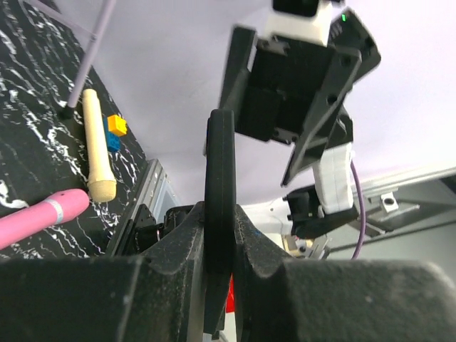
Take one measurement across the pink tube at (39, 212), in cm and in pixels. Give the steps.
True size ~ 3.3 cm
Opposite edges: (36, 203), (46, 227)
Size in pixels = sqrt((46 - 36)**2 + (227 - 203)**2) = 26 px
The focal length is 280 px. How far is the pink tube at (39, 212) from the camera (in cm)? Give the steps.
Distance = focal length * true size / size in pixels = 280 * 3.3 / 26 = 35.5 cm
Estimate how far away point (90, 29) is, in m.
0.624
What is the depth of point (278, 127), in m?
0.272
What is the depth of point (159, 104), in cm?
73.0
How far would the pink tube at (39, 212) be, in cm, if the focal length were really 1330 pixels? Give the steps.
Distance = focal length * true size / size in pixels = 1330 * 3.3 / 26 = 168.8 cm
